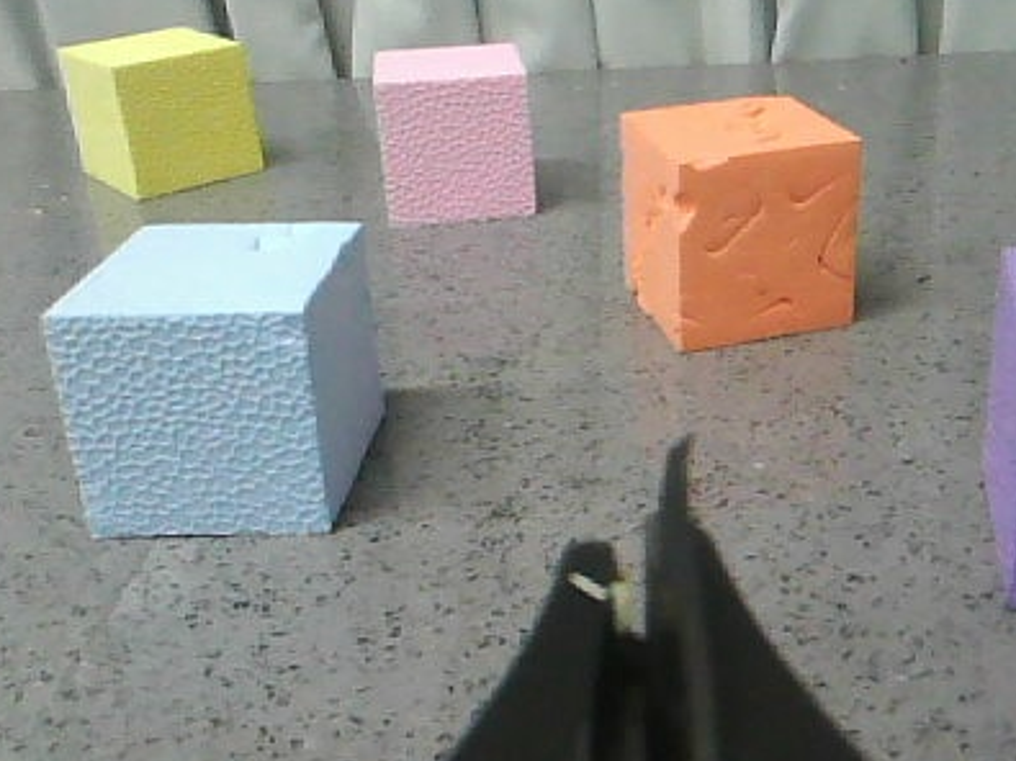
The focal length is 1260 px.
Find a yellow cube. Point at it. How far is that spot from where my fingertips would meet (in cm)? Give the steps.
Where the fingertips would meet: pixel (649, 633), depth ~ 11.7 cm
Yellow cube: pixel (165, 116), depth ~ 55.4 cm
Ahead = object depth - fingertip depth = 55.4 - 11.7 = 43.7 cm
Right of the fingertips ~ -19.9 cm
Down from the fingertips ~ -10.6 cm
Distance = sqrt(ahead**2 + right**2 + down**2) = sqrt(43.7**2 + (-19.9)**2 + (-10.6)**2) = 49.2 cm
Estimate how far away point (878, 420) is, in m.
0.346
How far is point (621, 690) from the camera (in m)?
0.092
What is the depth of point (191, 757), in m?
0.240
